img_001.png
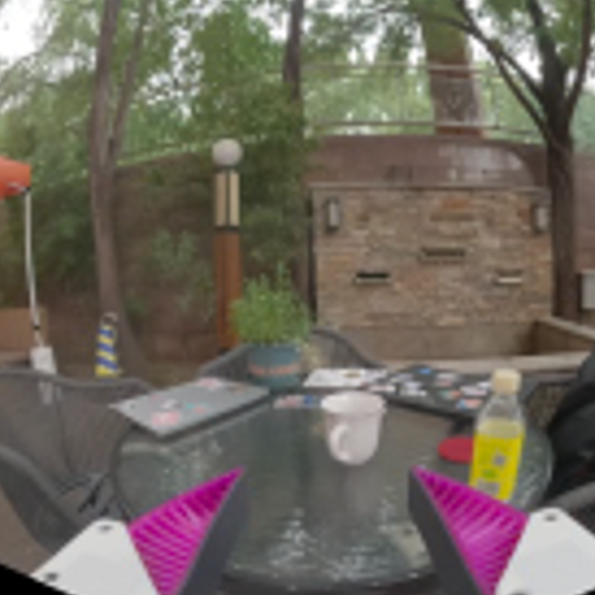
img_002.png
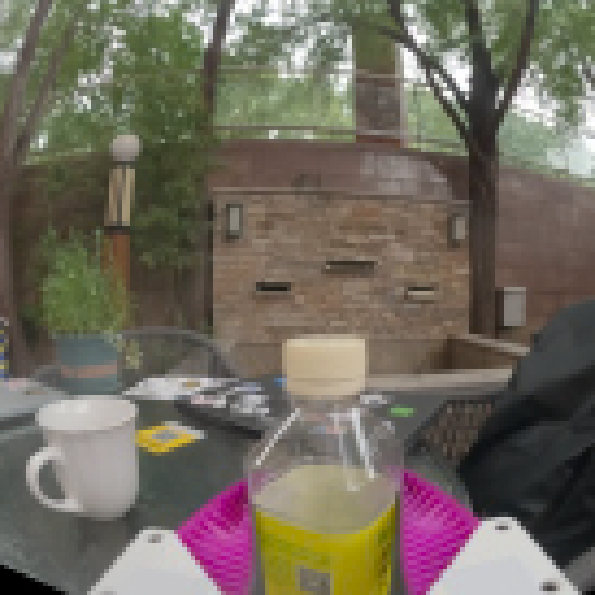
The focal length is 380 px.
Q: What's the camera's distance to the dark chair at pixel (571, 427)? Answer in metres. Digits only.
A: 0.36
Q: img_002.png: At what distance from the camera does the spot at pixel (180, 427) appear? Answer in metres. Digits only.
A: 0.50
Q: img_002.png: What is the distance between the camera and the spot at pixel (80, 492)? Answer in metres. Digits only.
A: 0.24
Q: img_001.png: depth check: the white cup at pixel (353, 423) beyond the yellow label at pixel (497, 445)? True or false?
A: true
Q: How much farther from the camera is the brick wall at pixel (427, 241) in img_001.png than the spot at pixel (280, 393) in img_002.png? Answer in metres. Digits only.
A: 2.86
